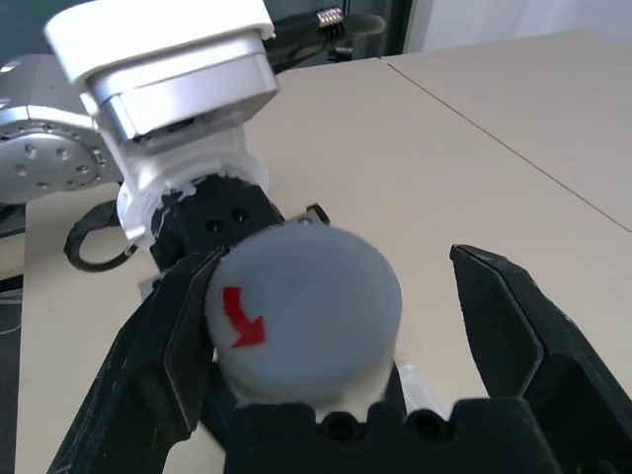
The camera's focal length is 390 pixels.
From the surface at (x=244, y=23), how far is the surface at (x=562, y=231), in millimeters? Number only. 435
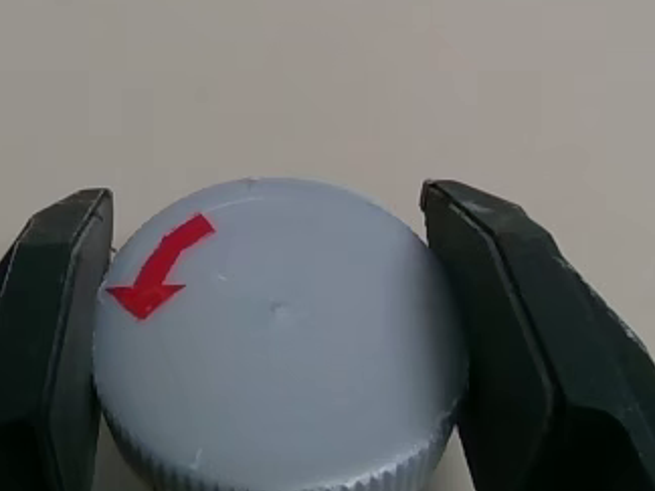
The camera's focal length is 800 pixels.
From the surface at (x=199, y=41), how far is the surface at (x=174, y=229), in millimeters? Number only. 88
